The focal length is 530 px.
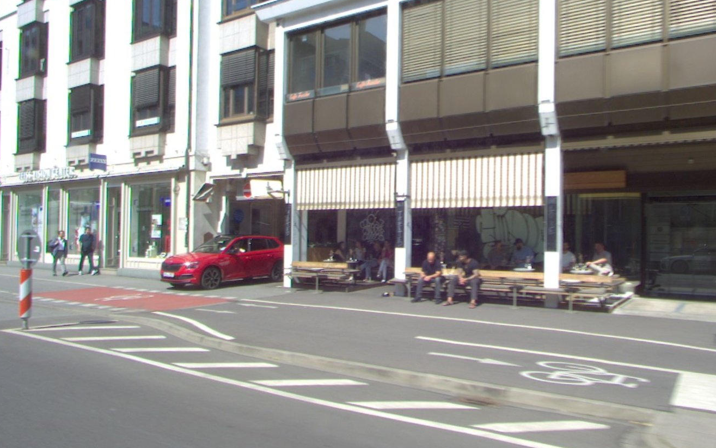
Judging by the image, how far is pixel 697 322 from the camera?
9.58 meters

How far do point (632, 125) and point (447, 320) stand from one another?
18.2 ft

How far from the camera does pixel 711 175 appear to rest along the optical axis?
478 inches

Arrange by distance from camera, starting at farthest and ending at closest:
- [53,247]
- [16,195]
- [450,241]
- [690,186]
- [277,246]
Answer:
[16,195]
[53,247]
[277,246]
[450,241]
[690,186]

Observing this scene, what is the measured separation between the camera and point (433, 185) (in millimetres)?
13580

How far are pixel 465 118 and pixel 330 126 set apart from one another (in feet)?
13.2

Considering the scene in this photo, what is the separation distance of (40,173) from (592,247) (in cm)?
2244

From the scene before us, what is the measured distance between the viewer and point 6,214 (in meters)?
27.2

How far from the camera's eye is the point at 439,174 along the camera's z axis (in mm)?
13508

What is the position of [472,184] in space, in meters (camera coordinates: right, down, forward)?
(2.81, -0.93, 12.88)

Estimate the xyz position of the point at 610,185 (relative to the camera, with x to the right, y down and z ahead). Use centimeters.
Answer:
(650, -97, 1327)

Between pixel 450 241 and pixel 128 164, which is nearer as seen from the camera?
pixel 450 241

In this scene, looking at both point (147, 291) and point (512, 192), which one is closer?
point (512, 192)

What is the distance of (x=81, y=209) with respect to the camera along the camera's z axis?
25423 mm

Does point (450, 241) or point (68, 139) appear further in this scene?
point (68, 139)

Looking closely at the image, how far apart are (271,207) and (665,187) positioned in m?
13.8

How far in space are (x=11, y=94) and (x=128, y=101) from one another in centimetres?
993

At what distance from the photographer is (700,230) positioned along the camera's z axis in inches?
653

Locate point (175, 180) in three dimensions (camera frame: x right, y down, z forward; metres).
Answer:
(-6.19, -1.43, 18.95)

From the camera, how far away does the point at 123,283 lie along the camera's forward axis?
56.2 ft

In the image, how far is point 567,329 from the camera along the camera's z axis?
28.9 ft

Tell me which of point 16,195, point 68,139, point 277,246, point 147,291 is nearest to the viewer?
point 147,291

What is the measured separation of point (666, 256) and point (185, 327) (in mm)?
12281
